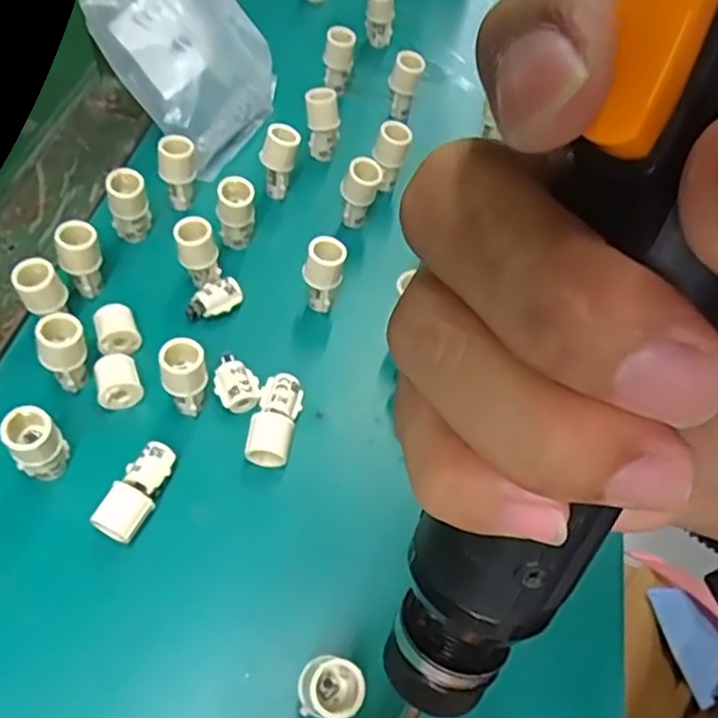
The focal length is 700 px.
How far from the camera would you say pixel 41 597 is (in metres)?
0.29

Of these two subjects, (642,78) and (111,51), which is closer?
(642,78)

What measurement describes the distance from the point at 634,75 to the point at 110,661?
11.31 inches

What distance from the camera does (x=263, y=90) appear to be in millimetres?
453

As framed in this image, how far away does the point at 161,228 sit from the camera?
0.41m

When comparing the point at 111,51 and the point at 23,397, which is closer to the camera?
the point at 23,397

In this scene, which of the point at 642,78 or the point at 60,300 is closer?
the point at 642,78

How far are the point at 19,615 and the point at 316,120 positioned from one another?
0.993 ft

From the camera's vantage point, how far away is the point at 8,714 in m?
0.26

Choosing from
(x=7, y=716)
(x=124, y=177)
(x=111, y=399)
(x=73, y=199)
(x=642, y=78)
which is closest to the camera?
(x=642, y=78)

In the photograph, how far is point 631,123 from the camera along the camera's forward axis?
8.2 cm

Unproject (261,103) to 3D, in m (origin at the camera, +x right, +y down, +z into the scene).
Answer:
(-0.063, -0.165, 0.452)

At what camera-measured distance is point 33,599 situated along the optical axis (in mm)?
291

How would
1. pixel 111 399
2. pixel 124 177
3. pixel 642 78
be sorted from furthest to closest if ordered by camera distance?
pixel 124 177, pixel 111 399, pixel 642 78

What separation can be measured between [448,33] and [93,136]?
0.29m

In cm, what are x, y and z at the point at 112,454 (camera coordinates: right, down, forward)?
(-11.5, 4.4, 32.6)

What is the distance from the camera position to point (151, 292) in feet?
1.33

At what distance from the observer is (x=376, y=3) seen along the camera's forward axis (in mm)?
495

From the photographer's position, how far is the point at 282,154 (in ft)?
1.30

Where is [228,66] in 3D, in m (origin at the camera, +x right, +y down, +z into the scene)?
(-0.081, -0.180, 0.431)

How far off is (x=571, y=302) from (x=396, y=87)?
0.40 m

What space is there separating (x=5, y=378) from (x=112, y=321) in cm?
5.6
